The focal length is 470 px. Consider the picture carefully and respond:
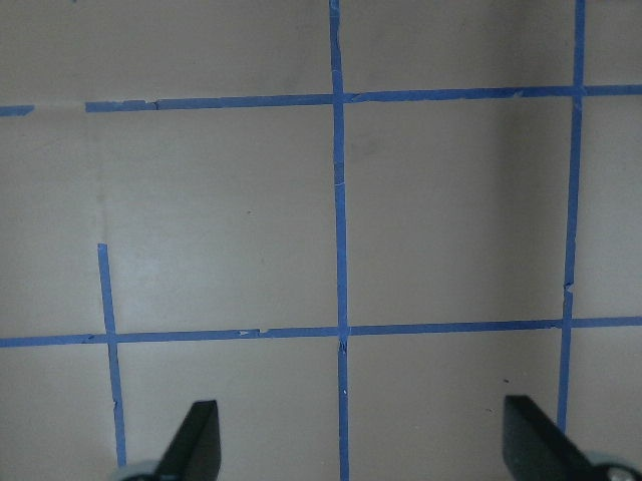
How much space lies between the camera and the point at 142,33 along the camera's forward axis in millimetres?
455

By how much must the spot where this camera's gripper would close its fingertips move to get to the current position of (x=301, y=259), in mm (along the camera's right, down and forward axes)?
(-34, -38, 328)

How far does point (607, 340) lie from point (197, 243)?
0.451 m

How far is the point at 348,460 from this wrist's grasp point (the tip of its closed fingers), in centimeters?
40.9

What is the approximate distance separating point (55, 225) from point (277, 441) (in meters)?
0.331

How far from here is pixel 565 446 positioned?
0.373 feet

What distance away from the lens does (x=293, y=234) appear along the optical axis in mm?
485

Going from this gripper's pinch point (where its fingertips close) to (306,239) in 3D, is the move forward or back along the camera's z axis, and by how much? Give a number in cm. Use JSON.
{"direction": "forward", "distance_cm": 32.6}

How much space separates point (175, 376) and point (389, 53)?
15.92 inches

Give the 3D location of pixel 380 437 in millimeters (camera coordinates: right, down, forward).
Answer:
(64, 219, 518)

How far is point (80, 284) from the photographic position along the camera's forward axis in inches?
19.34

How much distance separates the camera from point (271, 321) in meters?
0.498

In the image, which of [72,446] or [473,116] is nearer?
[473,116]

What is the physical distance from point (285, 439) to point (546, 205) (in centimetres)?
37.6

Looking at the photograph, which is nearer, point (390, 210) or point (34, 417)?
point (390, 210)

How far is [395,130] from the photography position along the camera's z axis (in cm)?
47.0

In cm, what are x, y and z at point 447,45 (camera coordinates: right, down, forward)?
(12.2, -19.2, 45.8)

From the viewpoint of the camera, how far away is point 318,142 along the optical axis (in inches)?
18.55

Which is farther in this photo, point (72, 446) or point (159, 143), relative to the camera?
point (72, 446)

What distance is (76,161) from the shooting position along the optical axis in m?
0.472

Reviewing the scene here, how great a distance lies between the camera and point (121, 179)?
1.560 feet

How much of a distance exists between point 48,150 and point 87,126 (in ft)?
0.157

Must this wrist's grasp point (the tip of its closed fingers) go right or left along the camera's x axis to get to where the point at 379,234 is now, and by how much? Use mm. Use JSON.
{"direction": "right", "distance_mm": 47}

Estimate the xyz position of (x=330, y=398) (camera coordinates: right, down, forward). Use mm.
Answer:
(8, 173, 511)

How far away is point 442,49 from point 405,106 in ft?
0.213
